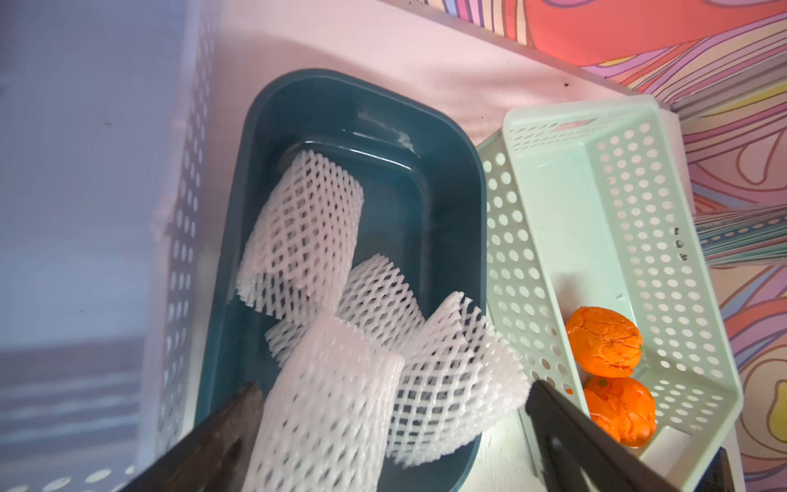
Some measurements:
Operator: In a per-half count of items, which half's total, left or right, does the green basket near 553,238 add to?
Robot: right
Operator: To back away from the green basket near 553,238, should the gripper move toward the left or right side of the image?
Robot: left
